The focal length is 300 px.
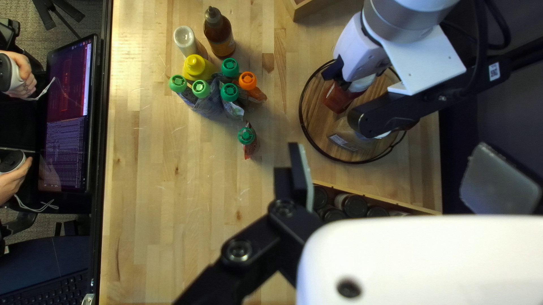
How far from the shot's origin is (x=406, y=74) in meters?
0.320

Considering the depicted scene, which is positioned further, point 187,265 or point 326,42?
point 326,42

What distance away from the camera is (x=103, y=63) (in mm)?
685

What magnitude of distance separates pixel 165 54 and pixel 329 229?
700mm

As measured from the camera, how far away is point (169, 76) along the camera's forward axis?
692 mm

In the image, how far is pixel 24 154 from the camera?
2.818 feet

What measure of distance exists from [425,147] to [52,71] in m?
0.935

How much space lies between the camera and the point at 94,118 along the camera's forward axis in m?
0.675

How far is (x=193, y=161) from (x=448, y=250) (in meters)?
0.636

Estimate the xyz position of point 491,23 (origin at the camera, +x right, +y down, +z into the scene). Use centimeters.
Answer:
(55.7, -30.6, 73.0)

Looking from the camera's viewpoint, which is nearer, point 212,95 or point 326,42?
point 212,95

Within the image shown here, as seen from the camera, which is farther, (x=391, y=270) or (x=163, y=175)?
(x=163, y=175)

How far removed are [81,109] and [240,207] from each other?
428mm

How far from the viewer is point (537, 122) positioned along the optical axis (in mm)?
628

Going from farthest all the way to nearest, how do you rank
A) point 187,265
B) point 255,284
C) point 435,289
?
point 187,265 → point 255,284 → point 435,289

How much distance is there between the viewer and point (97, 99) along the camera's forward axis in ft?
2.226

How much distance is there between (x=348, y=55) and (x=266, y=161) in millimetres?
354

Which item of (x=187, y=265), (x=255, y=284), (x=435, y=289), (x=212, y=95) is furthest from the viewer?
(x=187, y=265)

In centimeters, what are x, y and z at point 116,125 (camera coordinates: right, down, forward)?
(-34.2, -5.1, 68.2)

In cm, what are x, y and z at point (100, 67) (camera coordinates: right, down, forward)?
(-38.1, -18.5, 68.3)

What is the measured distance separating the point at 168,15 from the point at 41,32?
1339 mm

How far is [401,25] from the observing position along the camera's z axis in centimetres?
28.7

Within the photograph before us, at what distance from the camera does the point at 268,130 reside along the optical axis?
0.684 metres
